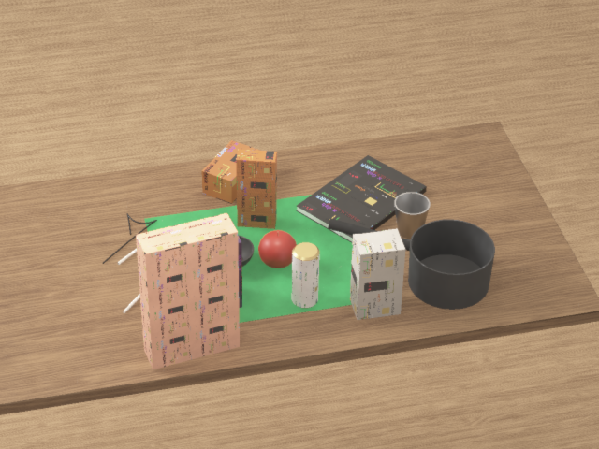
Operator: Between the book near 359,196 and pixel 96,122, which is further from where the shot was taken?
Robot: Pixel 96,122
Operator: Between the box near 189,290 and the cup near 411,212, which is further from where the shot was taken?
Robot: The cup
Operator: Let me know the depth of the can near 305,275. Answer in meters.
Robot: 2.94 meters
